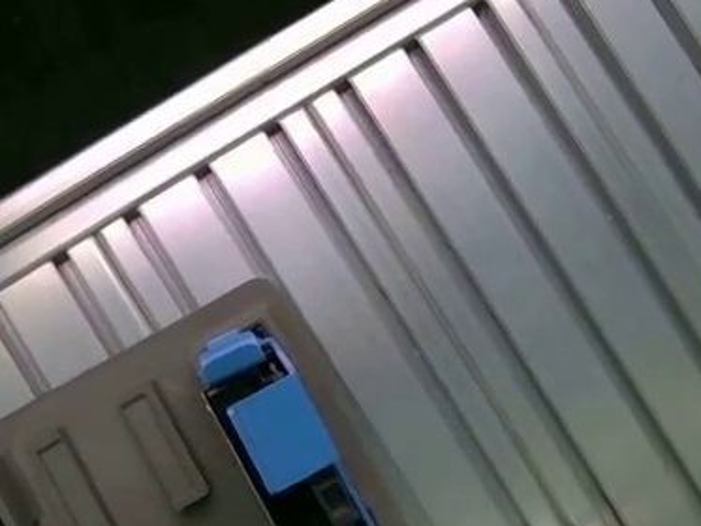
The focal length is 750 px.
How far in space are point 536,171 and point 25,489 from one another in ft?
0.933

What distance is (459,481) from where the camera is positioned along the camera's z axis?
359 millimetres

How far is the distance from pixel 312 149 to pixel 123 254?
104mm

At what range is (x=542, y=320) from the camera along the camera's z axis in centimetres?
37.0

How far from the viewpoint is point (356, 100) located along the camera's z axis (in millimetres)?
368

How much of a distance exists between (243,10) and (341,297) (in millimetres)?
930

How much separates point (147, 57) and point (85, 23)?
4.50 inches

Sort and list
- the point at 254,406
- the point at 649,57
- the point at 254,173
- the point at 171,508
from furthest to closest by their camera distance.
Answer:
1. the point at 649,57
2. the point at 254,173
3. the point at 171,508
4. the point at 254,406

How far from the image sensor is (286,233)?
35.7 cm

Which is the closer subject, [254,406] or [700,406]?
[254,406]

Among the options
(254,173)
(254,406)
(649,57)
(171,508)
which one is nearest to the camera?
(254,406)

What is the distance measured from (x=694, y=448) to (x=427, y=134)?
20.0 cm

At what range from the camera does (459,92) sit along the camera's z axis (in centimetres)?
37.3

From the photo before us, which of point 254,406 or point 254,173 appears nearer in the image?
point 254,406

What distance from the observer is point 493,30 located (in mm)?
381

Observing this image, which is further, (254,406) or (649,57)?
(649,57)

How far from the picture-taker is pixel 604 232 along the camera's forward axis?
37.7 cm

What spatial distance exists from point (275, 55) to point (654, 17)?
7.46 inches

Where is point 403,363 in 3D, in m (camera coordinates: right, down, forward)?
(0.024, 0.048, 0.360)

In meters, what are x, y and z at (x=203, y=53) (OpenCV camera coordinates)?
(-0.232, -0.330, 1.160)

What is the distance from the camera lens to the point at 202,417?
33.6 cm

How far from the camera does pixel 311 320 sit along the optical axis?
35.6 centimetres

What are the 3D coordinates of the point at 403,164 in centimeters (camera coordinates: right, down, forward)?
(2.5, -4.8, 36.6)
